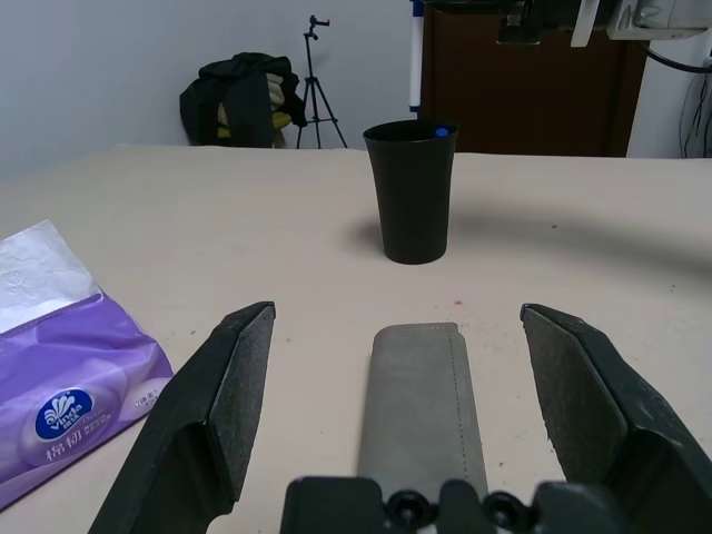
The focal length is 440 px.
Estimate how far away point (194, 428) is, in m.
0.074
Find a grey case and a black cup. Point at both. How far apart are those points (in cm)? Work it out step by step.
Grey case: at (421, 444), depth ~ 20.2 cm
Black cup: at (412, 152), depth ~ 33.9 cm
Offset across the image ~ 17.3 cm
Depth offset = 33.9 - 20.2 = 13.7 cm
Total distance = sqrt(offset across the image**2 + depth offset**2) = sqrt(17.3**2 + 13.7**2) = 22.1 cm
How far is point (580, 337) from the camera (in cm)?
9.5
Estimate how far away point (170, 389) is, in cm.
8.1
